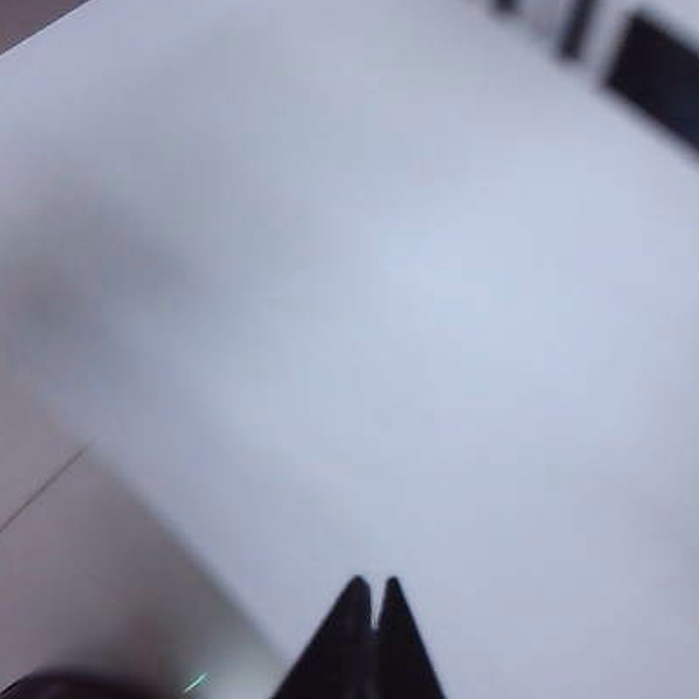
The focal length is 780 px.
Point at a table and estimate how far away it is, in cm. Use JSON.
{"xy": [435, 319], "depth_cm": 54.1}
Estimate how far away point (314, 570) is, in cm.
46.3
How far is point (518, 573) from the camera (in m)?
0.471
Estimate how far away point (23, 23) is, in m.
1.673
